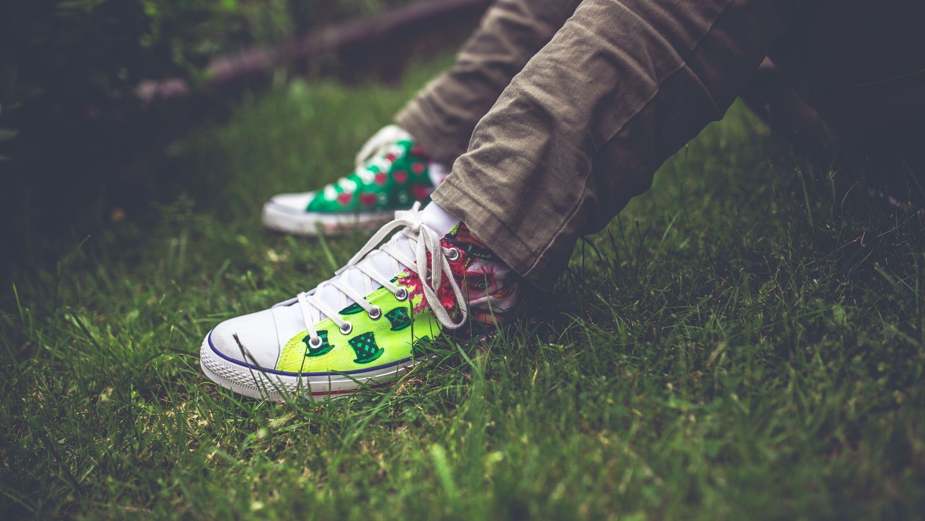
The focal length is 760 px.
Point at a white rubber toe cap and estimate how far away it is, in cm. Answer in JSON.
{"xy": [250, 339], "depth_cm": 63.2}
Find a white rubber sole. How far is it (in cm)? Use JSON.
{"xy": [293, 381], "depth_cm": 62.8}
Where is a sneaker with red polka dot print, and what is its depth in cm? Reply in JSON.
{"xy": [361, 190], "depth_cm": 89.5}
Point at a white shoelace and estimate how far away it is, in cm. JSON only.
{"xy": [399, 260], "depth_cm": 63.1}
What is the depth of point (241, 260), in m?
0.864
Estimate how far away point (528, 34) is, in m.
0.821
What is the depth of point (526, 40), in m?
0.824
